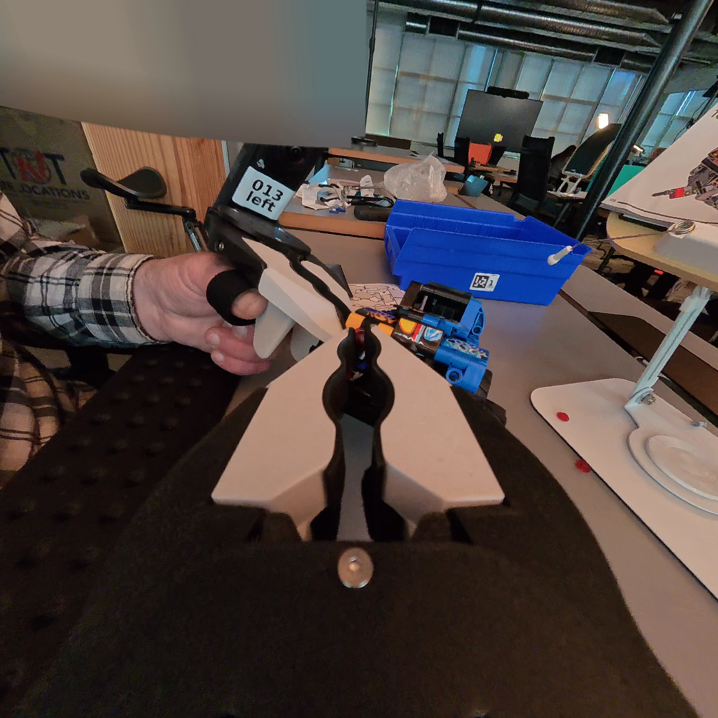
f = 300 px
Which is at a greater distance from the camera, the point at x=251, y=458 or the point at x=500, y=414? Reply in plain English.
The more distant is the point at x=500, y=414.

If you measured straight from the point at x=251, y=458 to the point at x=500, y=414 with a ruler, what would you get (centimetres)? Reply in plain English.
About 13.2 cm.

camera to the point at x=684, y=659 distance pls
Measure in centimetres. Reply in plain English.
Depth: 16.4 cm.

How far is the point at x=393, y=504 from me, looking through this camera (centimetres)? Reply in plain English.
Looks like 7.6 cm.

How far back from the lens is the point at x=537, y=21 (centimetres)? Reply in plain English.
It's roughly 474.0 cm from the lens.

